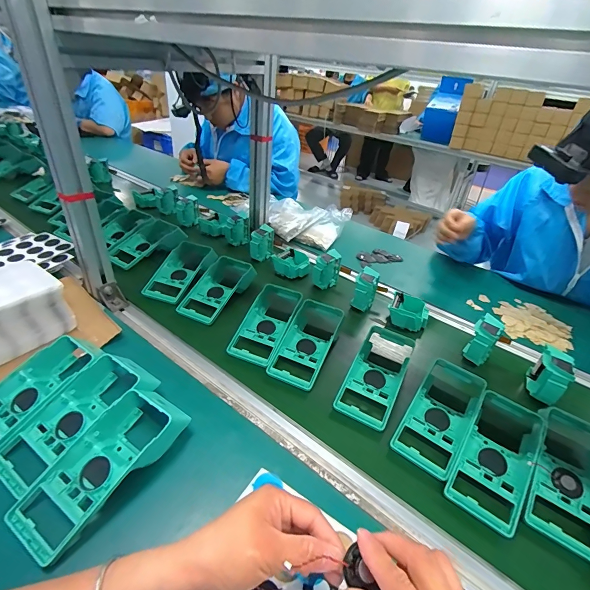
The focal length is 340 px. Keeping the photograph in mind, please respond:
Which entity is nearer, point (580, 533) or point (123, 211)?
point (580, 533)

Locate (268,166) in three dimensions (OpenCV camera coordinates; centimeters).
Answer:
(-6.9, -33.6, 90.1)

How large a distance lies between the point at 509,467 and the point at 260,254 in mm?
649

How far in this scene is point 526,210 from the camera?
862 mm

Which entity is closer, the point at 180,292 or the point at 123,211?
the point at 180,292

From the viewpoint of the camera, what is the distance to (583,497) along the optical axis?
0.44 metres

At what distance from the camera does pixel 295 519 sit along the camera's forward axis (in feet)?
0.89

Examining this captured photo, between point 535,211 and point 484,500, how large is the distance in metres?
0.72

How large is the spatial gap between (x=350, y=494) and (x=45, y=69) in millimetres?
693

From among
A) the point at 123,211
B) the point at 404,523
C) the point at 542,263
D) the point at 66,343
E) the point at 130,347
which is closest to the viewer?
the point at 404,523

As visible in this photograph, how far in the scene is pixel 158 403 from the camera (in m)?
0.44

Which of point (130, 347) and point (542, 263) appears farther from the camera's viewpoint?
point (542, 263)

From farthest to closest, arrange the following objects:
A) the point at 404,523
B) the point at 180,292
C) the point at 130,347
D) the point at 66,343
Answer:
the point at 180,292 → the point at 130,347 → the point at 66,343 → the point at 404,523

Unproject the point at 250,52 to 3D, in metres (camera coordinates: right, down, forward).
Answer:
(-0.093, -0.506, 0.721)

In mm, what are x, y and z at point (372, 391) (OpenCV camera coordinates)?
(122, 151, 540)

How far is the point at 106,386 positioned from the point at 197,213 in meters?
0.64

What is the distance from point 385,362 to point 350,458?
20.0 centimetres

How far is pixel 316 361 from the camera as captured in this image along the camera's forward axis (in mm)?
585

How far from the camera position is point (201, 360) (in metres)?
0.58

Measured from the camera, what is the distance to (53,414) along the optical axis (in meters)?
0.45

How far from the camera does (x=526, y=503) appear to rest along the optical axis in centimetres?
42.0

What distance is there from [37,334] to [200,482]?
370 mm

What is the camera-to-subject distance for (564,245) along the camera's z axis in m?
0.81
